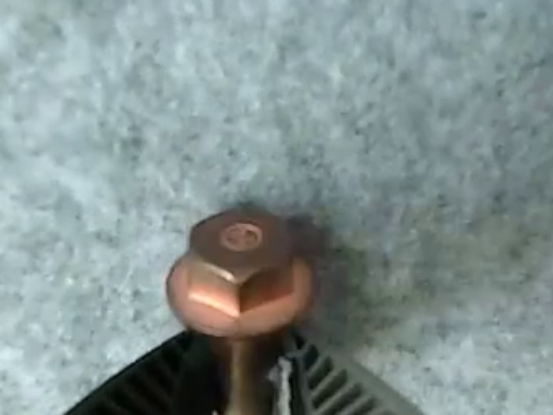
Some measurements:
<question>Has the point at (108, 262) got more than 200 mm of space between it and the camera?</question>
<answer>No.</answer>
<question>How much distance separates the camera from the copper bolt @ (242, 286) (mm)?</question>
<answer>It's about 97 mm away.</answer>
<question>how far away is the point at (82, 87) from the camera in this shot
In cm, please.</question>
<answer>The depth is 9.5 cm.</answer>
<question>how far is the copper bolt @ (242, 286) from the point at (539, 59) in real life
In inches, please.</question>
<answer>~2.0 in</answer>
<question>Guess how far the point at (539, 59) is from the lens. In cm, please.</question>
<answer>10.3 cm or so.</answer>
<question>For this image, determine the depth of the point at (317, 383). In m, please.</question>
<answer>It's 0.108 m away.</answer>
